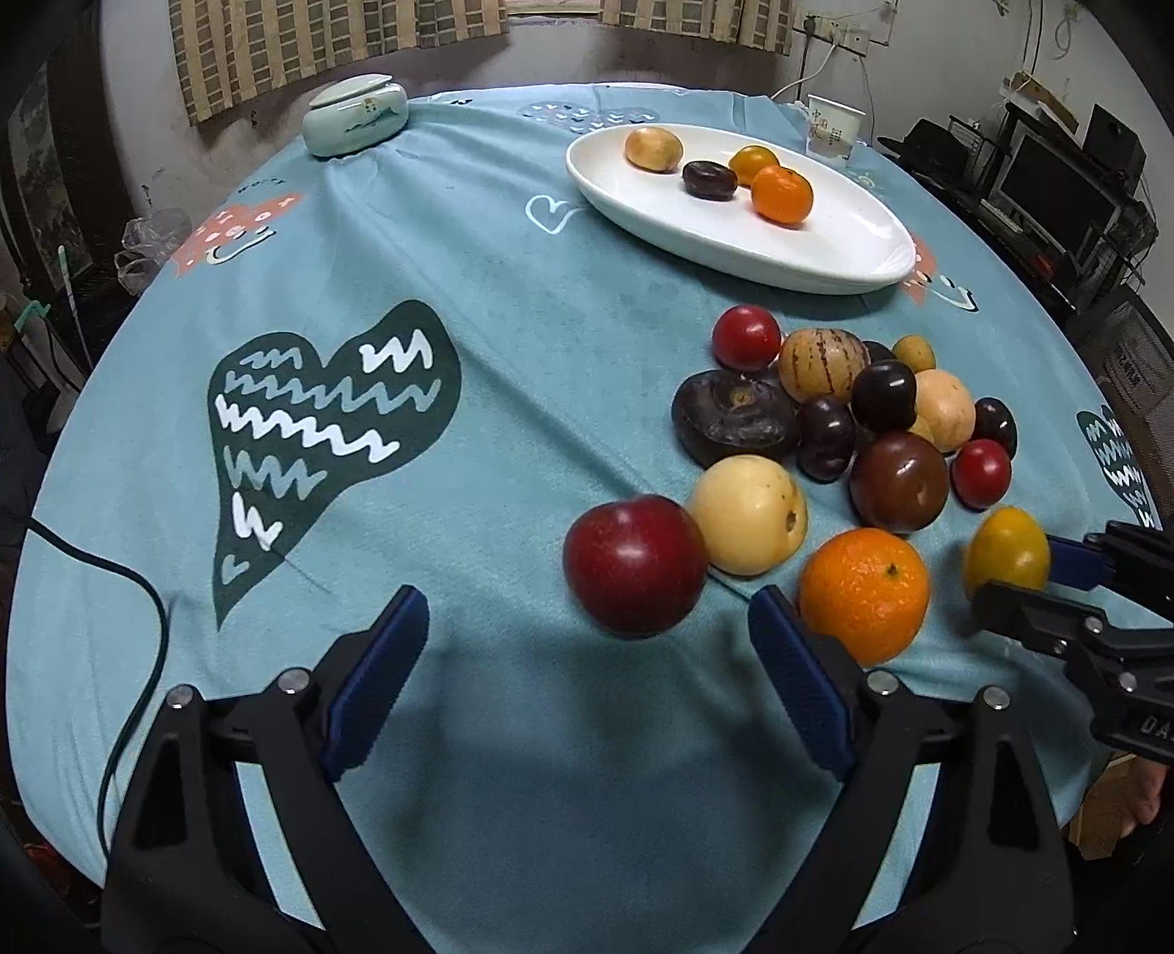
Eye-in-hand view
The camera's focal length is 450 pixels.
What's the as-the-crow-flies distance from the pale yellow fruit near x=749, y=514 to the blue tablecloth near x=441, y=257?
around 219 mm
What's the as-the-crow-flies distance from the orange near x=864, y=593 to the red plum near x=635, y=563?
around 68 mm
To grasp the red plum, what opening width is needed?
around 38 mm
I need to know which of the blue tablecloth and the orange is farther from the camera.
the blue tablecloth
